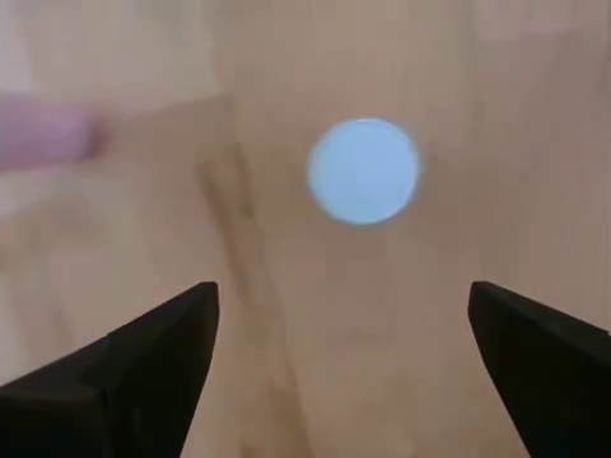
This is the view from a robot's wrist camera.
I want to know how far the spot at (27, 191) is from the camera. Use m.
approx. 0.175 metres
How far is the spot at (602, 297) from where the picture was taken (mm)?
approx. 169 millimetres
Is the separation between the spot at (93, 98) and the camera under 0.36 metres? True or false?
true
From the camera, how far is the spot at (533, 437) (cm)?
approx. 8.1 centimetres
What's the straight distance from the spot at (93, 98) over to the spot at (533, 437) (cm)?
approx. 18.0 centimetres
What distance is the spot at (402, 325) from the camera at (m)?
approx. 0.179 metres
